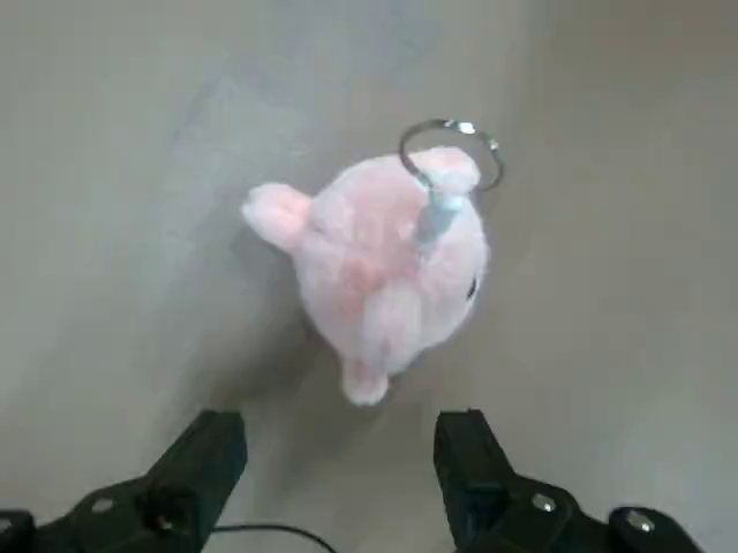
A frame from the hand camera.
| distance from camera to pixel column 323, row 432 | 8.8 inches |
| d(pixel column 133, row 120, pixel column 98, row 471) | 6.4 inches |
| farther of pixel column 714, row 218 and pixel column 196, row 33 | pixel column 714, row 218 |
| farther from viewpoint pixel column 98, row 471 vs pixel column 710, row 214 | pixel column 710, row 214 |
